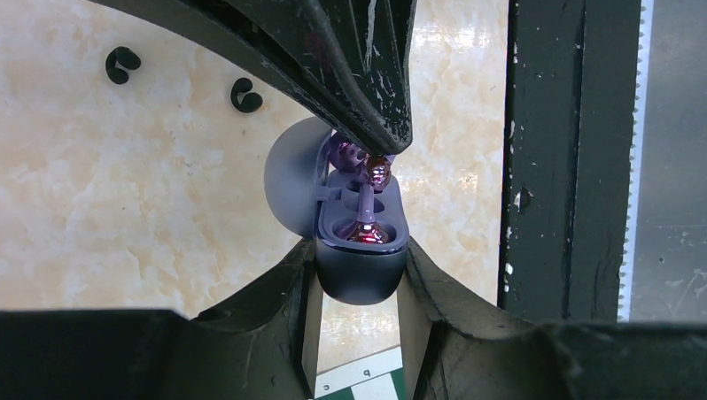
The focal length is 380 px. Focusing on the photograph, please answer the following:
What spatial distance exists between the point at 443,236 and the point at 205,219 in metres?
0.20

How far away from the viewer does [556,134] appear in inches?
13.26

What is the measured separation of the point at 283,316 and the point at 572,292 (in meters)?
0.36

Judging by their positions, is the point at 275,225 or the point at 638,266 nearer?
the point at 275,225

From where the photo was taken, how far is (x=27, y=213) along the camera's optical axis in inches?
11.62

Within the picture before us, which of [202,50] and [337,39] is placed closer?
[337,39]

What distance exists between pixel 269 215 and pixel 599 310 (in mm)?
318

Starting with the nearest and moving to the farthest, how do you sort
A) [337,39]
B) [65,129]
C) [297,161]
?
[337,39]
[297,161]
[65,129]

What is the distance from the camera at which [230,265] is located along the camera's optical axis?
31.8 centimetres

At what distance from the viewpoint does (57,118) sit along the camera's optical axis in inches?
11.42

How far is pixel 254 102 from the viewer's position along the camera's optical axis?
0.973ft

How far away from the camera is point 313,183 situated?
103mm

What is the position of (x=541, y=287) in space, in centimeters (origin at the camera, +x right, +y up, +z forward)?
(17.4, -8.1, 35.1)

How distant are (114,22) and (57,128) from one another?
92 millimetres

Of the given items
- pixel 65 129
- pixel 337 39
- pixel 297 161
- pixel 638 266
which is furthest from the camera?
pixel 638 266

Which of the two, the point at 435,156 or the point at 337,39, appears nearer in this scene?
the point at 337,39

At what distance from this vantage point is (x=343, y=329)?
336 mm

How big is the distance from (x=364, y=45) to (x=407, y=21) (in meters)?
0.02

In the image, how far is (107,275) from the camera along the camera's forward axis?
1.008 feet

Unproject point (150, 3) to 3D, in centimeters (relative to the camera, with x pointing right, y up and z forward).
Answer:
(-3.9, 3.8, 7.3)

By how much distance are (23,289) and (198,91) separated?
0.21 meters

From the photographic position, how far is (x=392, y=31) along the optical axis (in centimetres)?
11.3

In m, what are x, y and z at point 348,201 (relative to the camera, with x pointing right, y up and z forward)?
(-0.001, 0.000, 0.117)
